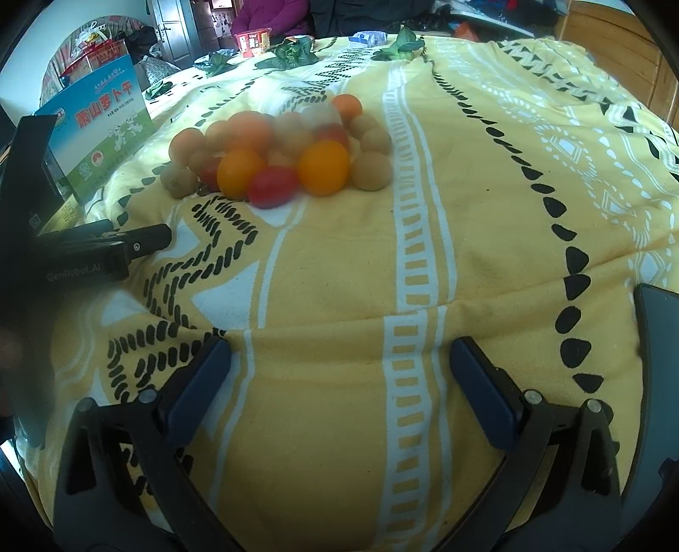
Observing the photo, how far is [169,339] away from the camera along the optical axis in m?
0.096

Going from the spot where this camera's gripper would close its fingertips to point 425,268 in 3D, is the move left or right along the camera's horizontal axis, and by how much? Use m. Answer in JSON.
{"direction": "right", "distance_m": 0.037}

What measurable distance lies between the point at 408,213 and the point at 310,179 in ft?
0.198

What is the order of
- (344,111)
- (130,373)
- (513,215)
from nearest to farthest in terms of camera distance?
(130,373) < (513,215) < (344,111)

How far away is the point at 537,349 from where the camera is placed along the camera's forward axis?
0.258 ft

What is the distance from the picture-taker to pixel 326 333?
3.55 inches

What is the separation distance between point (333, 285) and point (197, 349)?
0.064 meters

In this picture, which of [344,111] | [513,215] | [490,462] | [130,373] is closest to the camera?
[490,462]

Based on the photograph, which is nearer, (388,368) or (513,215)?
(388,368)

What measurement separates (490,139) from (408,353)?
0.594 ft

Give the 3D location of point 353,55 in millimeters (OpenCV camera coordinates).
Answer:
(44, -515, 468)

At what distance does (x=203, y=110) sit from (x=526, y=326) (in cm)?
38.1

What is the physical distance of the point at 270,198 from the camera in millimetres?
146

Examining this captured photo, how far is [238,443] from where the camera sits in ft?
0.233

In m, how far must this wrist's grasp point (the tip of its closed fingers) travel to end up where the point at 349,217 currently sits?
0.066

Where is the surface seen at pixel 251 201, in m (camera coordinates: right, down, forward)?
(-0.051, -0.042, 0.150)

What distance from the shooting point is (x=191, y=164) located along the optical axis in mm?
187

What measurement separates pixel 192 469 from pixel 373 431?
0.224 ft

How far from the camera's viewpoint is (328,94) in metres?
0.236

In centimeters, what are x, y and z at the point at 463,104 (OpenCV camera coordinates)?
(14.4, -18.7, 22.4)

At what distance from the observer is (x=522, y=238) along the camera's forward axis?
3.95 inches

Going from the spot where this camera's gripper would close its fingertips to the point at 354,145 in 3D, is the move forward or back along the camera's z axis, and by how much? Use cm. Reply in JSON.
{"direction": "forward", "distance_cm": 4.8}

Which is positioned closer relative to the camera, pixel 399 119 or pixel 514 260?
pixel 514 260

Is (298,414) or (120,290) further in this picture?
(120,290)

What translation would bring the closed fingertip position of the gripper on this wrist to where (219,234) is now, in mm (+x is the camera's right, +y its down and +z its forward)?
(-63, -56, 2)

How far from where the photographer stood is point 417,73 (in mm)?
303
